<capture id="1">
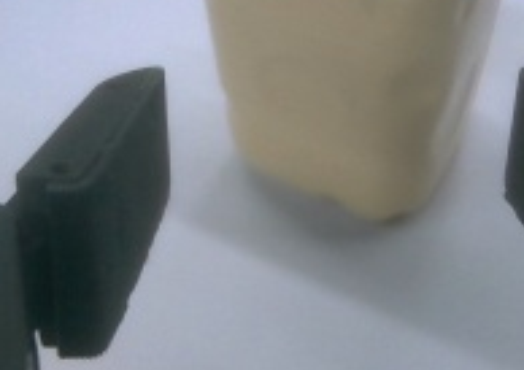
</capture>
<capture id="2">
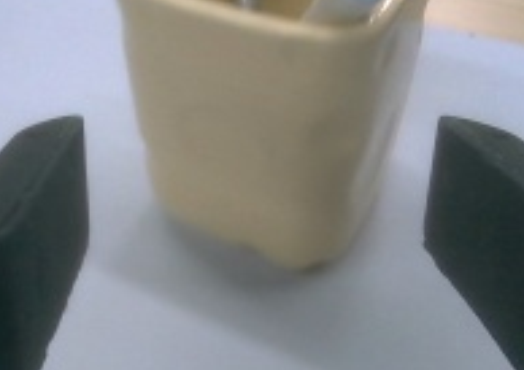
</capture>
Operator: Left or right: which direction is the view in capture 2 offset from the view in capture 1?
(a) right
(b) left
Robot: (a)
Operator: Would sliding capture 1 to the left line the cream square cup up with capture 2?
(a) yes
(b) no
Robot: (a)
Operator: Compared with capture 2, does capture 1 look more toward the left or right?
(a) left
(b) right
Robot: (a)
